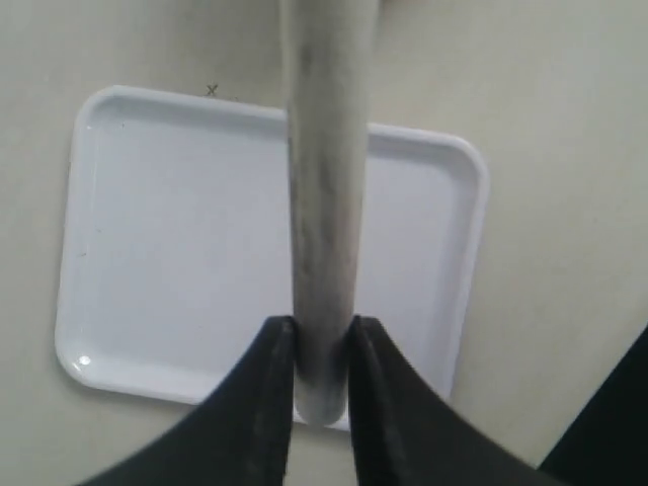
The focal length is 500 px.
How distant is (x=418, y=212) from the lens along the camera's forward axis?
0.32 meters

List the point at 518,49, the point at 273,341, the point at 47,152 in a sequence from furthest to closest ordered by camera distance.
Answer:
the point at 47,152 > the point at 518,49 > the point at 273,341

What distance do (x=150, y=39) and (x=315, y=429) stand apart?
27.7 cm

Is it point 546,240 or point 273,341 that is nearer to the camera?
point 273,341

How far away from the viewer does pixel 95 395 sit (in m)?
0.35

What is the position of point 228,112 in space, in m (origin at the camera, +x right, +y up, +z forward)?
(-0.059, 0.068, 0.313)

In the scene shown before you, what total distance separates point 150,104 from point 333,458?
0.26 meters

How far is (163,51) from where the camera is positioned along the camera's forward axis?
316 mm

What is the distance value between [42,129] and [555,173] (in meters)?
0.33

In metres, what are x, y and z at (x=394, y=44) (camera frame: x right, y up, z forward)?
(0.044, 0.108, 0.307)

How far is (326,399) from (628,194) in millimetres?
276

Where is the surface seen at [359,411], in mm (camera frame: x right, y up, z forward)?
(7, -37, 97)

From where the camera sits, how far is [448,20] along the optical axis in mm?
304

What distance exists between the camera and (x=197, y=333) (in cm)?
33.6

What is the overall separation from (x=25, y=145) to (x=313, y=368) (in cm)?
29.9

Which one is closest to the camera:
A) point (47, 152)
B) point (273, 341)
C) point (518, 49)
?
point (273, 341)

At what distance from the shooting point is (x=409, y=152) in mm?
314

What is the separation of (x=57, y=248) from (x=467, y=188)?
27.2 centimetres

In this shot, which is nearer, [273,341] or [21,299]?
[273,341]

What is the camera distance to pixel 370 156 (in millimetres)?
316

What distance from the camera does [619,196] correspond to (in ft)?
1.02

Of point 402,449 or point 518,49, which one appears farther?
point 518,49

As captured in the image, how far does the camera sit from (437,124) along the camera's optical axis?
12.29 inches
